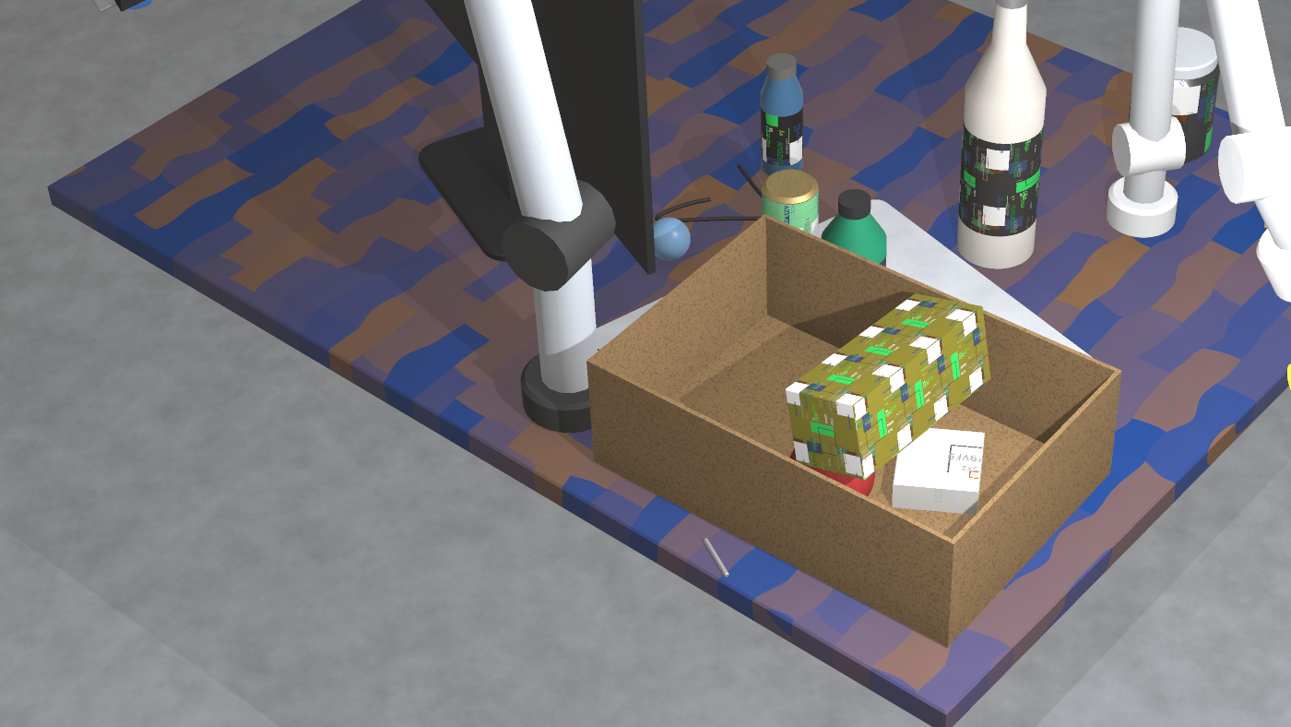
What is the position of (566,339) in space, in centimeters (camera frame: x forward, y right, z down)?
(216.0, -7.1, -2.1)

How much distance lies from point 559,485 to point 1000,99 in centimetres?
54.8

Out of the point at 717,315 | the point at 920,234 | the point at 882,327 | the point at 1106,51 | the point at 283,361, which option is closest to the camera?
the point at 882,327

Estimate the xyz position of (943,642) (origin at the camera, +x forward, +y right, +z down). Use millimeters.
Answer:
(1989, 246, 230)

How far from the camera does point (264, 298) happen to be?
2382 mm

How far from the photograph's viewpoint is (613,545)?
340.2 centimetres

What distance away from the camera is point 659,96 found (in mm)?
2619

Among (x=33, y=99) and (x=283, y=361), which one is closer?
(x=283, y=361)

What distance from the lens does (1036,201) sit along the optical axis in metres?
2.345

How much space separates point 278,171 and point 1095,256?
85.3 centimetres

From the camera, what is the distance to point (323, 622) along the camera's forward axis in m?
3.313

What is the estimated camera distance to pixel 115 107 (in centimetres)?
429.1

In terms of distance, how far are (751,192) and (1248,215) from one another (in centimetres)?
50.0

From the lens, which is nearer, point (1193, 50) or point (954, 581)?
point (954, 581)

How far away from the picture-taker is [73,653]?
10.788 ft

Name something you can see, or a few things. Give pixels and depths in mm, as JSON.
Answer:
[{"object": "bottle", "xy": [781, 116], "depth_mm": 2447}, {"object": "box", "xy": [888, 386], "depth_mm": 2000}]

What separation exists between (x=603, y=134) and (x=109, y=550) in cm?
149.4

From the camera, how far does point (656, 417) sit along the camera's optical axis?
6.820 feet
